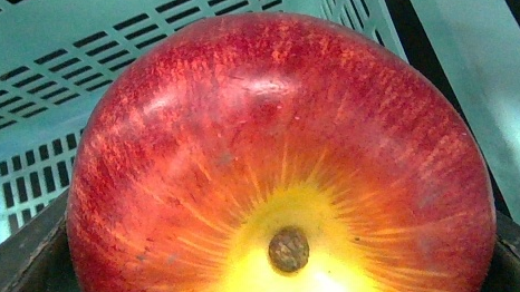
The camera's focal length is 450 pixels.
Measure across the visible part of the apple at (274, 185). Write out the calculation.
True size: about 6.9 cm
Endpoints: (71, 185), (489, 185)
Apparent size = 489 - 71 = 418 px
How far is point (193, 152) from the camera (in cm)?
6.5
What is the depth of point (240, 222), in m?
0.07
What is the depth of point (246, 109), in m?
0.07
